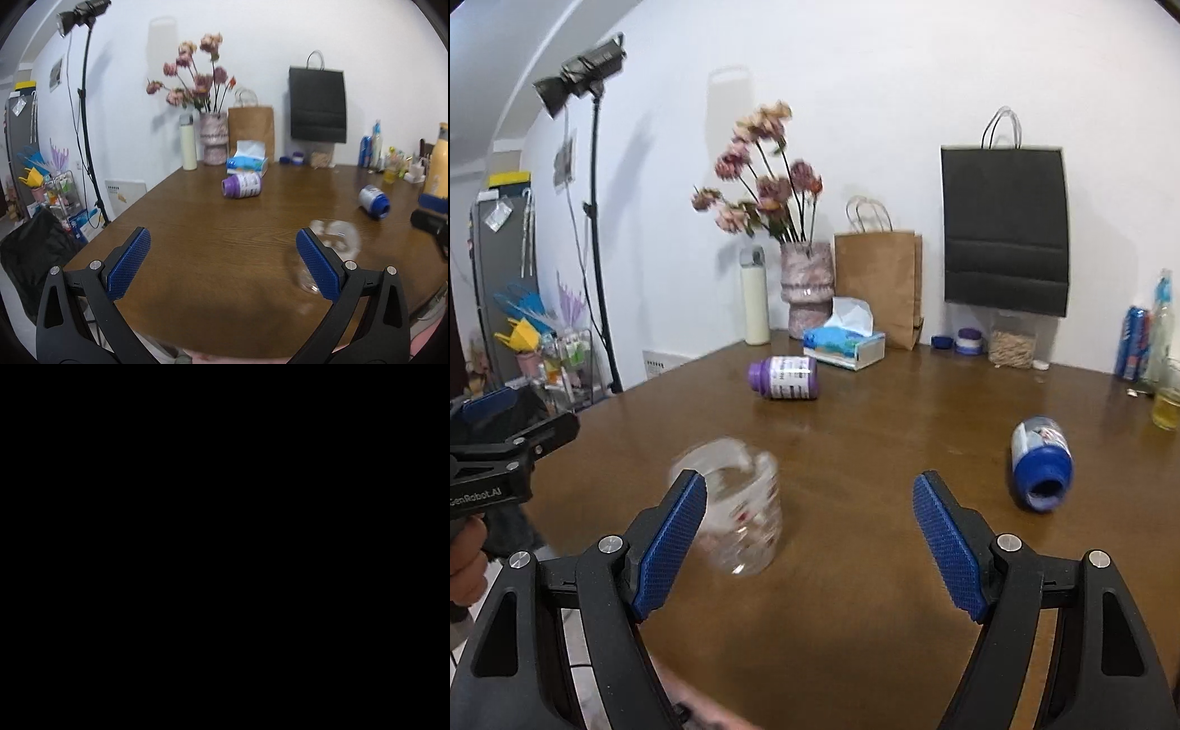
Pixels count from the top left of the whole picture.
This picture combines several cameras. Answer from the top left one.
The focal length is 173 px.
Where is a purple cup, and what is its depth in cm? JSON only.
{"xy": [242, 186], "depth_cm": 43.2}
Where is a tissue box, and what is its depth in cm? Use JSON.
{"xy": [248, 162], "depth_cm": 60.4}
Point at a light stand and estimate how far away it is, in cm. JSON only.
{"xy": [84, 112], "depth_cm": 56.6}
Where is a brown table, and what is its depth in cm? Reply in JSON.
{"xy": [202, 241], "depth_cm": 30.2}
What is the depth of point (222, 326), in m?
0.145
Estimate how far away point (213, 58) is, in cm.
49.5
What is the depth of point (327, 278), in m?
0.061
